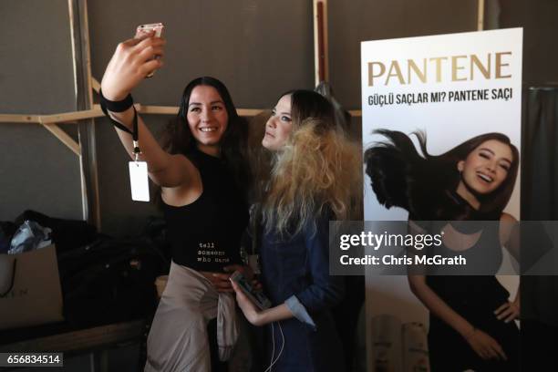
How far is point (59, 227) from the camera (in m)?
2.264
